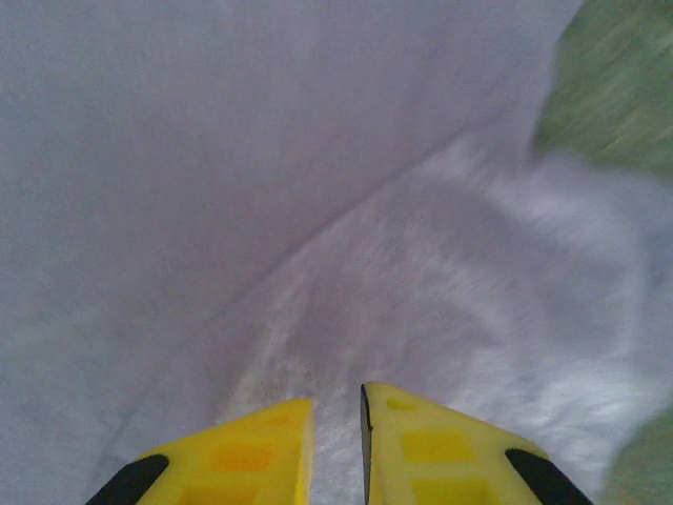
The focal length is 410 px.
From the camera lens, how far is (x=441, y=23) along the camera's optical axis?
107 millimetres

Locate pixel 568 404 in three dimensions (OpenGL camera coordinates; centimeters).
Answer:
(8.2, -5.2, -14.2)

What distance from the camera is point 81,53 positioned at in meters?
0.091

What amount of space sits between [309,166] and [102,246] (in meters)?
0.054

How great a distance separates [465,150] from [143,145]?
84 mm

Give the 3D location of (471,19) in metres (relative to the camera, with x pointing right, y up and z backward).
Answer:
(0.037, 0.062, -0.109)

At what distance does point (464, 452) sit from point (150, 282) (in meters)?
0.080

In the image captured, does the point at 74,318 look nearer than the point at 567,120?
Yes

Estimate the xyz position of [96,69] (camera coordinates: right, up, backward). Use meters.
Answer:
(-0.053, 0.041, -0.092)

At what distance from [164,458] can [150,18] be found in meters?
0.091

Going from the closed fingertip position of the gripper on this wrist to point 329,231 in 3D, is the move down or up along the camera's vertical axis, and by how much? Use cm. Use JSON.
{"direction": "up", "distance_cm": 4.0}

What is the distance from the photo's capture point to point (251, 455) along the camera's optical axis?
7.2cm

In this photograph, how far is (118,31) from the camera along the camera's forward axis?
9.1 cm

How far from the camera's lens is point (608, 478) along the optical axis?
15.3 cm

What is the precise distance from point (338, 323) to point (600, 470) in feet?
0.394

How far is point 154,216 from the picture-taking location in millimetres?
100

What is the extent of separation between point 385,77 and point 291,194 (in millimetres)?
39

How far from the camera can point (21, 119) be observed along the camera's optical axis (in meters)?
0.090

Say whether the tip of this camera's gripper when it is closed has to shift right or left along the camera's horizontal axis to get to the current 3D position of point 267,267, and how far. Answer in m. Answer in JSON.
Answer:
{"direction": "left", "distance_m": 0.018}

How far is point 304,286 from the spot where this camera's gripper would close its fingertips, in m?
0.033

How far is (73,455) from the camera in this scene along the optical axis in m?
0.106

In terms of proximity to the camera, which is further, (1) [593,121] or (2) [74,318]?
(1) [593,121]

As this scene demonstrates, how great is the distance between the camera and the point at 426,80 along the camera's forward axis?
10.9 cm

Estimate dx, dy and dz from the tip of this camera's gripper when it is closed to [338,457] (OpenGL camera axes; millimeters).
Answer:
(1, -27, -31)

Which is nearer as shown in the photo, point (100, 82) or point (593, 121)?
point (100, 82)
